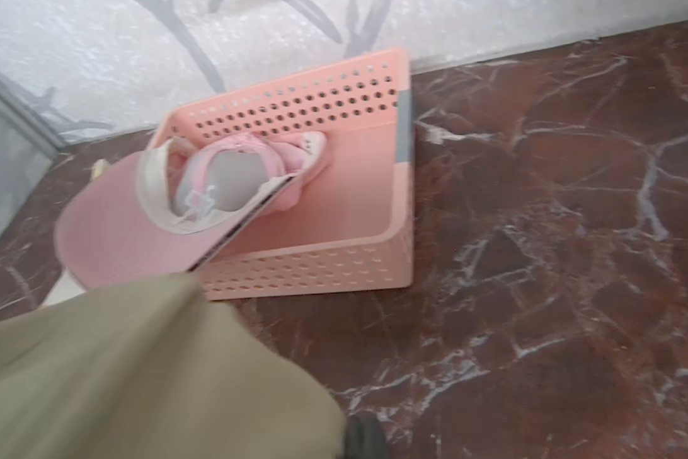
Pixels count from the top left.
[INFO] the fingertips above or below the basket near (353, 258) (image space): below
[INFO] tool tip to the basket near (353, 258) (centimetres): 22.1
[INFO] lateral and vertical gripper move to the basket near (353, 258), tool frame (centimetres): right: 1.0, down: 9.6
